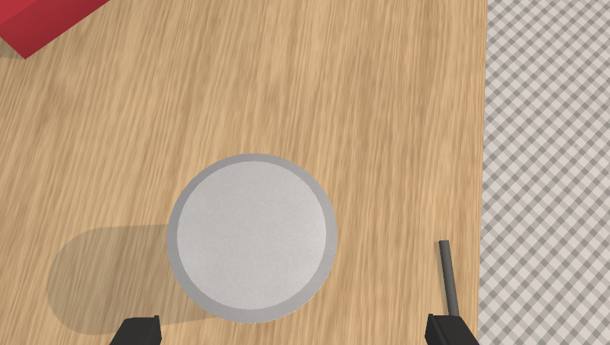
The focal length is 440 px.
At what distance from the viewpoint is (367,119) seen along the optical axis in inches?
11.39

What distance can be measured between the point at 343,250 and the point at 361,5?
17.4 cm

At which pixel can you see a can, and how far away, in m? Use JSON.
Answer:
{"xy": [252, 238], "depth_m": 0.131}

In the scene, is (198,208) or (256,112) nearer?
(198,208)

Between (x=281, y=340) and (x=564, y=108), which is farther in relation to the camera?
(x=564, y=108)

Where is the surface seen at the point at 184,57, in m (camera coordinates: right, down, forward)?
(-0.082, -0.078, 0.295)

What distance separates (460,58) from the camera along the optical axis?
305mm

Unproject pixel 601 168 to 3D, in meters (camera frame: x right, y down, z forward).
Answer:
(0.195, -0.002, 0.290)

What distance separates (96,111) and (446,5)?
253 millimetres

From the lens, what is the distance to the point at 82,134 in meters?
0.277

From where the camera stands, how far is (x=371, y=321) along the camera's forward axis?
25.5 centimetres

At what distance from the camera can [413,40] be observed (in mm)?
307

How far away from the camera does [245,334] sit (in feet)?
0.818

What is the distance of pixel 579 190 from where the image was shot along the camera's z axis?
0.285 m

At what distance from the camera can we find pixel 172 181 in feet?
0.890

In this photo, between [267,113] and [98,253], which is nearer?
[98,253]

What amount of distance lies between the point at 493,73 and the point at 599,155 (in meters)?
0.087

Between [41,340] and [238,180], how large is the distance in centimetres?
19.0
